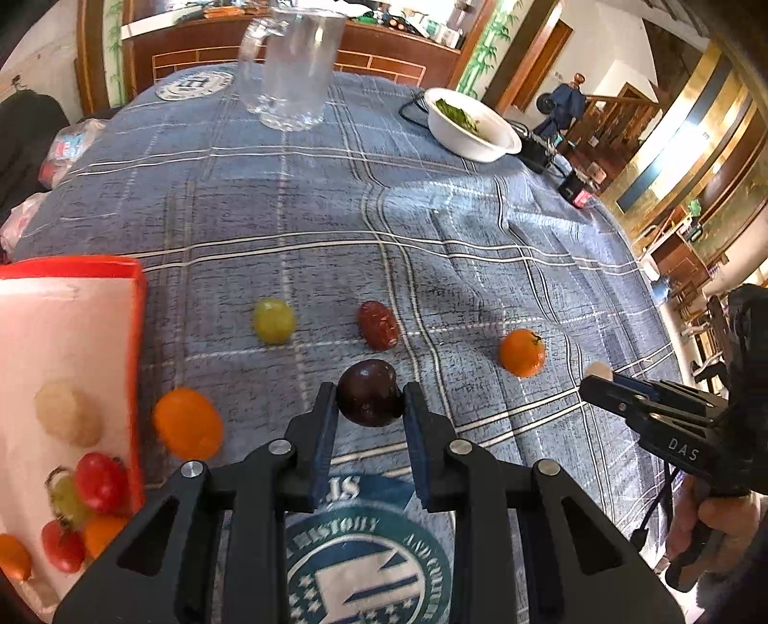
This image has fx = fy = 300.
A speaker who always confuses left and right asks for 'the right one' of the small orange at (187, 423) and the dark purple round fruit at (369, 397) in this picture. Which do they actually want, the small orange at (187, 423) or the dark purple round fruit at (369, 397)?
the small orange
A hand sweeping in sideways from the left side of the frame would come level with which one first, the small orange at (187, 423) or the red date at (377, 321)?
the small orange
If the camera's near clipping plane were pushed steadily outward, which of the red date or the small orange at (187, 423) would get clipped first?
the small orange
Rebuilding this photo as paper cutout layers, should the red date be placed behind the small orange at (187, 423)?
yes
